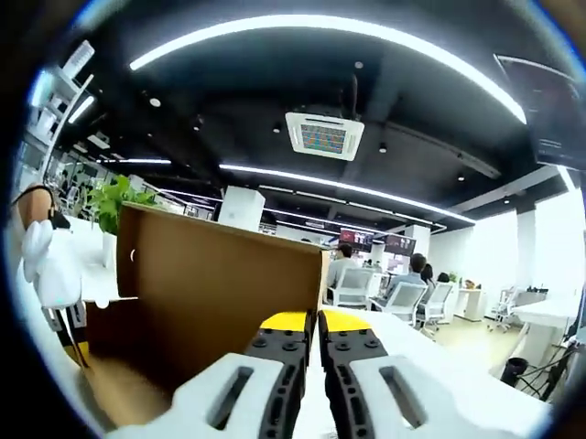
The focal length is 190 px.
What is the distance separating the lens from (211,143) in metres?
3.24

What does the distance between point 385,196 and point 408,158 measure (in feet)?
4.59

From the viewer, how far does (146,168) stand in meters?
4.16

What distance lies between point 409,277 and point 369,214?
3735 mm

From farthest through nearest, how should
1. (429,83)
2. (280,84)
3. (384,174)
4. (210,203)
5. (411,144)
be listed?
(210,203), (384,174), (411,144), (280,84), (429,83)

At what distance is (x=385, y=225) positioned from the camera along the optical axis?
592.0 cm

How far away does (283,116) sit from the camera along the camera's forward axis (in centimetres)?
243.3

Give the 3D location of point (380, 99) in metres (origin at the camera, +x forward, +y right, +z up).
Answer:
(1.871, 0.883, 1.505)

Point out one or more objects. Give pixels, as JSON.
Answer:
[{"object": "box", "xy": [220, 292]}]

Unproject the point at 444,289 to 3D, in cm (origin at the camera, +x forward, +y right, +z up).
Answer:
(215.1, 197.2, -95.8)

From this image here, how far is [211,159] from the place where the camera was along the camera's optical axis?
12.834 ft

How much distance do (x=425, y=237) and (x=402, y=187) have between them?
2538mm

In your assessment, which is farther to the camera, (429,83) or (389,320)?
(429,83)

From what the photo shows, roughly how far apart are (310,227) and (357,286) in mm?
3339

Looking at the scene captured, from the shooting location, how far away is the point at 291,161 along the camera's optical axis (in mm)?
3612

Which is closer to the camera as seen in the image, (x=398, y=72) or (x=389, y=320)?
(x=389, y=320)

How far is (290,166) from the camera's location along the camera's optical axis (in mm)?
3812

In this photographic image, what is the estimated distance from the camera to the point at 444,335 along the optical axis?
2272mm
